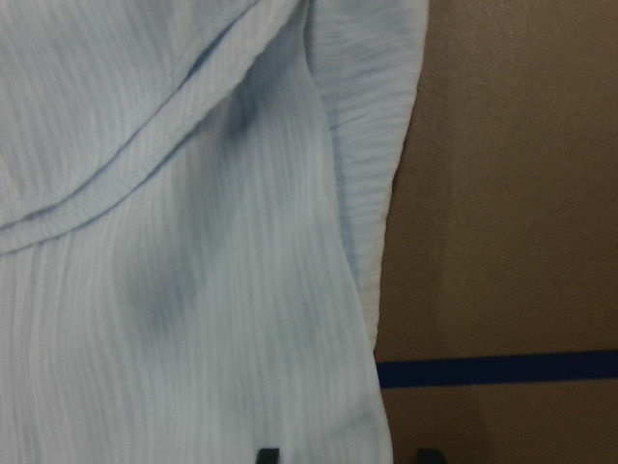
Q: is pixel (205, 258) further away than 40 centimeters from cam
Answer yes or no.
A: no
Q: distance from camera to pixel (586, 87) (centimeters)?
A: 15.4 centimeters
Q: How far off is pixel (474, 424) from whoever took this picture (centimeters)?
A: 15.9 centimeters
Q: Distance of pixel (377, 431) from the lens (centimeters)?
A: 15.2 centimeters
